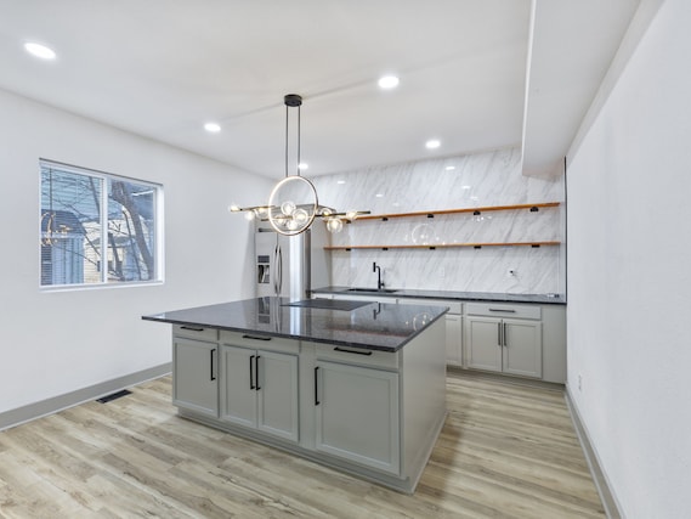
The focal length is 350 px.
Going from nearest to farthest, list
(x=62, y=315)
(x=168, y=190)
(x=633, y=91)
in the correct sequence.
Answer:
(x=633, y=91), (x=62, y=315), (x=168, y=190)

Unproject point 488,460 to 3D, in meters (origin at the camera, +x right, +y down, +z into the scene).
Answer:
(0.95, 1.33, 2.35)

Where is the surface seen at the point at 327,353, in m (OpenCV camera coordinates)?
(-0.12, 0.59, 2.16)

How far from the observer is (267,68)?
2444 millimetres

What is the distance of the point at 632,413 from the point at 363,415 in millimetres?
1260

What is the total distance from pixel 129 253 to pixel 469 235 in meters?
4.10

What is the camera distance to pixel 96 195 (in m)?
3.42

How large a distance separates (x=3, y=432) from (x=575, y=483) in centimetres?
406

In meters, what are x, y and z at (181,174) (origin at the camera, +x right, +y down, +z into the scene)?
(-2.04, -1.06, 4.18)

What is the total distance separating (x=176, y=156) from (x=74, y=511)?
3.56 metres

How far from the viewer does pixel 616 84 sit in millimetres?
1792

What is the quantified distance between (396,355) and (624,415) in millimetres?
1062

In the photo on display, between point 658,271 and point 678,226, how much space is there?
22 centimetres

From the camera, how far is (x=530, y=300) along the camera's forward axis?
12.1 ft

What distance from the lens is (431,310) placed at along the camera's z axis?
2.91 metres

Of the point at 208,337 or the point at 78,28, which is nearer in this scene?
the point at 78,28

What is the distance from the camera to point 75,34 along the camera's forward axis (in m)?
2.01

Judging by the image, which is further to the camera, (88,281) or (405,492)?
(88,281)

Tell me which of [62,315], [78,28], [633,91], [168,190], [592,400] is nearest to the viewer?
[633,91]

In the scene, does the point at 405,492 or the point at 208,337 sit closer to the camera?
the point at 405,492

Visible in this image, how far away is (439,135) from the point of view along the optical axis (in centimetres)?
382

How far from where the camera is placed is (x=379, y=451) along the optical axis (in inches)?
79.3

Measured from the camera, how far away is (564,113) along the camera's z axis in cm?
251
